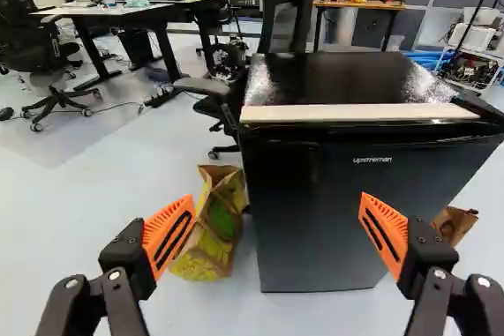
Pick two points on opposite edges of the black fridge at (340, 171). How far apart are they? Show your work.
Real span ≈ 44.6 cm
Edges: (246, 173), (477, 170)
Span in pixels = √((477 − 246)² + (173 − 170)²) = 231 px
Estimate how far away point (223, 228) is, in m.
0.924
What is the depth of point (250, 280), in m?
0.881
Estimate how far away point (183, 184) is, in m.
1.287
